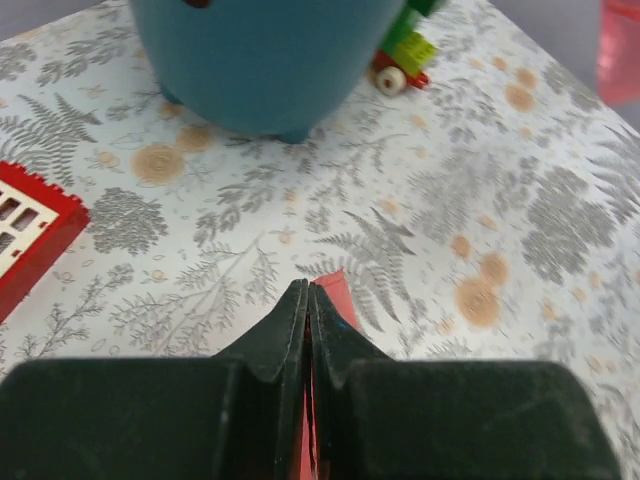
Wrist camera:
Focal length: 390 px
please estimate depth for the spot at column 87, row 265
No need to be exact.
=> 30cm
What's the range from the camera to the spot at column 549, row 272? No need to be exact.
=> 40cm
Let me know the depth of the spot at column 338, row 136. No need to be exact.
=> 39cm
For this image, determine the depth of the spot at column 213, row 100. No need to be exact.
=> 31cm
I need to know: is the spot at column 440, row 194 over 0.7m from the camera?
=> no
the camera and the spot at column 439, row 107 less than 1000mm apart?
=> yes
